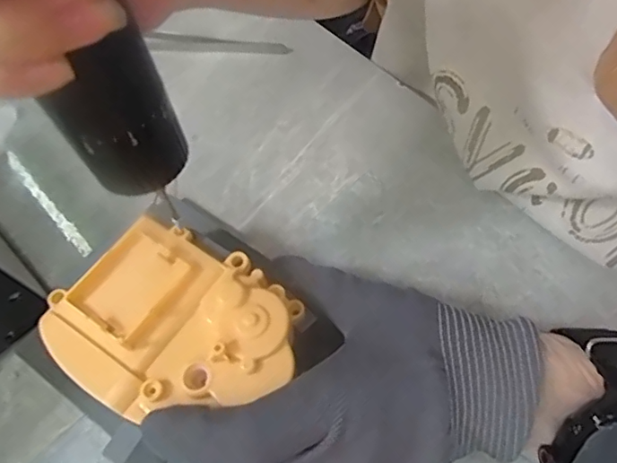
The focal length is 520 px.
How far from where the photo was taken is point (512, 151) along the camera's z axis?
0.25m

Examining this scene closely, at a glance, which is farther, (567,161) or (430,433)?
(567,161)

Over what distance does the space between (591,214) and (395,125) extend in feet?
0.41

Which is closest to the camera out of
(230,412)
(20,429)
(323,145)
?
(230,412)

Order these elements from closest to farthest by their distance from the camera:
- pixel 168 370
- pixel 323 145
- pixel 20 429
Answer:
1. pixel 168 370
2. pixel 20 429
3. pixel 323 145

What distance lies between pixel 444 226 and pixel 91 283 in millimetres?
178

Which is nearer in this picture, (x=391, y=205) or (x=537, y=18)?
(x=537, y=18)

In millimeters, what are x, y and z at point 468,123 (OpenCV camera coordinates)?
(81, -55, 260)

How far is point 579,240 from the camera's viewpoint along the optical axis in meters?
0.26

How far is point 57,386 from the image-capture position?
26.2 centimetres

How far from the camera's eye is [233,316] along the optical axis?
0.20 meters

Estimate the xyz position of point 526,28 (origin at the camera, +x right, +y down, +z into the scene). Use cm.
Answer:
(8.7, -8.1, 20.4)

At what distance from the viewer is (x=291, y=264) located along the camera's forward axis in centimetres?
23.9

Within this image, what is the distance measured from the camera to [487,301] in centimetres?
26.4

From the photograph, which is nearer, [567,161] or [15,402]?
[567,161]

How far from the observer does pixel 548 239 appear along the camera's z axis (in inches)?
10.95

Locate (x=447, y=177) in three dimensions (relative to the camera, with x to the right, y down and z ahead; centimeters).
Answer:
(8.0, -3.1, 29.8)

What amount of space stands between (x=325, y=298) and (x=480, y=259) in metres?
0.10

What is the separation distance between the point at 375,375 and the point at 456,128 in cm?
14.3

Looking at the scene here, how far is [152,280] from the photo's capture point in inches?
8.66

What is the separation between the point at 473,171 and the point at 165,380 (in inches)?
7.03

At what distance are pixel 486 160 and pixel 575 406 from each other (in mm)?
123

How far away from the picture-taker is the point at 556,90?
0.21m
